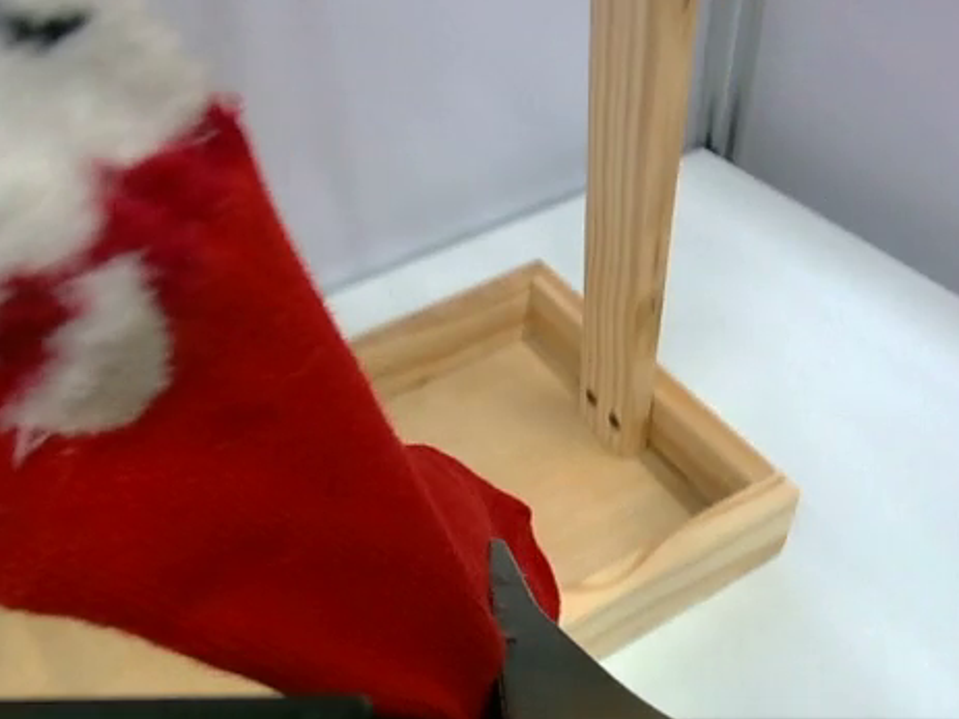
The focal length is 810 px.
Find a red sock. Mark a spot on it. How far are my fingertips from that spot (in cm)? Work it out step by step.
Where the fingertips would meet: at (471, 561), depth ~ 14.9 cm
Red sock: at (249, 516), depth ~ 7.1 cm
Ahead = object depth - fingertip depth = 7.1 - 14.9 = -7.8 cm
Right of the fingertips ~ -2.0 cm
Down from the fingertips ~ -1.4 cm
Distance = sqrt(ahead**2 + right**2 + down**2) = sqrt((-7.8)**2 + (-2.0)**2 + (-1.4)**2) = 8.2 cm
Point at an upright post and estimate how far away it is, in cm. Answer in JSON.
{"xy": [638, 187], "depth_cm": 34.8}
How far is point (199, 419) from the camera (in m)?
0.067
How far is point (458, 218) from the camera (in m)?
0.671
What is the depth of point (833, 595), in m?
0.406
